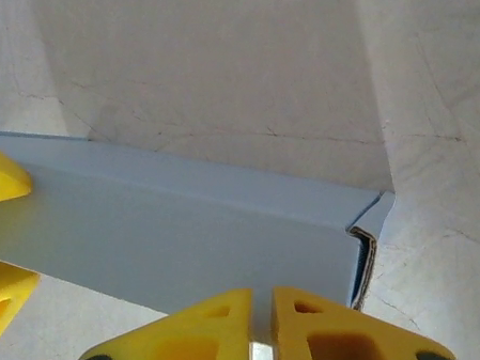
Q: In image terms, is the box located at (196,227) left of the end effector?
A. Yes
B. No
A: A
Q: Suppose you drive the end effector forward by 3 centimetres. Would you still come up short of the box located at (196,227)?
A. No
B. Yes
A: A
